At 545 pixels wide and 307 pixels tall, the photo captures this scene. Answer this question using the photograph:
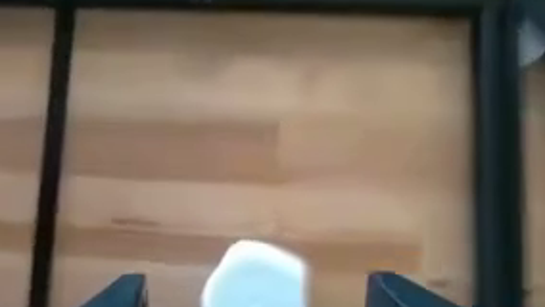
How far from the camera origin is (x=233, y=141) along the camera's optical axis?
1.121ft

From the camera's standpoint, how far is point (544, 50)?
0.348 m

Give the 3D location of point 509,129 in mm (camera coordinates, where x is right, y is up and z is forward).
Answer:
(119, 12, 330)

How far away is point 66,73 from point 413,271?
21.8 cm

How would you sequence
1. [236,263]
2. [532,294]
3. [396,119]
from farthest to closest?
[396,119]
[532,294]
[236,263]

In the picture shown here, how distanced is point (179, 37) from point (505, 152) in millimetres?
184

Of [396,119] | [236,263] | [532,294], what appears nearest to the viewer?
[236,263]

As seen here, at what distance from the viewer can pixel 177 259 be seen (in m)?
0.324

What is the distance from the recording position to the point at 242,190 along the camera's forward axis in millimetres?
335

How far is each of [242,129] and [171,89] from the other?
0.046 m

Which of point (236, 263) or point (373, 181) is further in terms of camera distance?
point (373, 181)

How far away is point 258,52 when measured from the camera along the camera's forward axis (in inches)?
13.95

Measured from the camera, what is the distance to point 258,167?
339mm

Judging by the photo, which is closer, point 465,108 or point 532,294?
point 532,294

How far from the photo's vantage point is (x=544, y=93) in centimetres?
34.7

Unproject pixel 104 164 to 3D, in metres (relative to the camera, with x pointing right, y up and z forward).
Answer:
(-0.093, -0.006, 0.335)

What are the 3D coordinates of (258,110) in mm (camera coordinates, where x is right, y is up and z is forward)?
(-9, 23, 347)

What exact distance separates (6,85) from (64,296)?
125 mm

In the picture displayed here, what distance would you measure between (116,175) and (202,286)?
0.252 ft

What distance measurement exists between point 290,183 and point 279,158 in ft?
0.049

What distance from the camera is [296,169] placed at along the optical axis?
339mm

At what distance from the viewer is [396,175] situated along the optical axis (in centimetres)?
34.1
